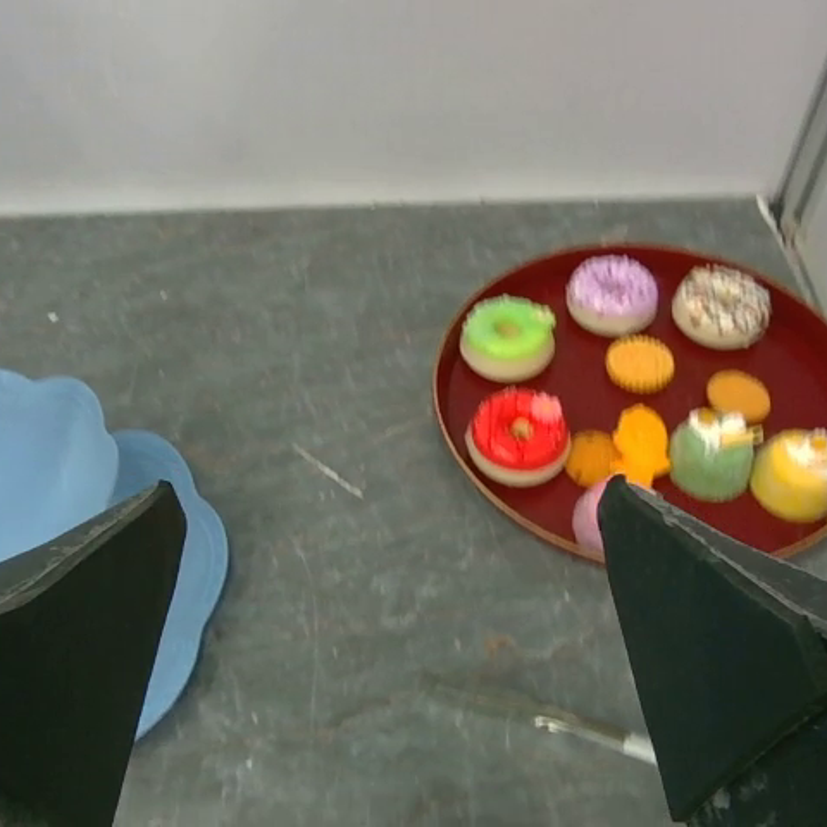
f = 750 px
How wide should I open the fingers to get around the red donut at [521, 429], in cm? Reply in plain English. The red donut at [521, 429] measures 6.5cm across.
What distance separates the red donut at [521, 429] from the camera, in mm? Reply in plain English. The red donut at [521, 429] lies at roughly 503mm from the camera.
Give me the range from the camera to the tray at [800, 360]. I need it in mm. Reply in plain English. In this image, the depth of the tray at [800, 360] is roughly 545mm.
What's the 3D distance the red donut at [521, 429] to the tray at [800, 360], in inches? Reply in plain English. A string stretched from the red donut at [521, 429] to the tray at [800, 360] would measure 8.8in.
